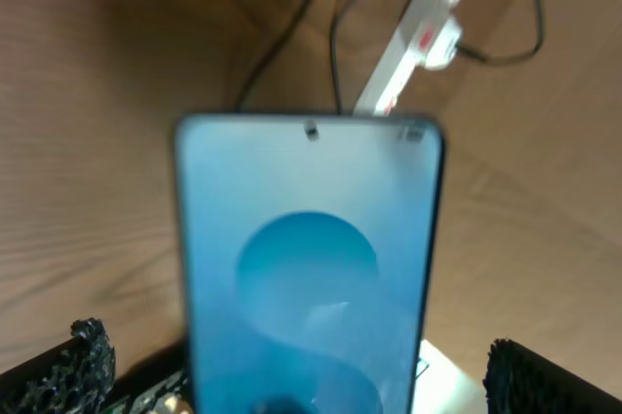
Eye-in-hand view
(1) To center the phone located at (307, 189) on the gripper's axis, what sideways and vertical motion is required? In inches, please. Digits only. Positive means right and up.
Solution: (0.1, 1.3)
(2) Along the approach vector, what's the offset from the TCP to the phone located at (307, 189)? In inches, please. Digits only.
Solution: 1.0
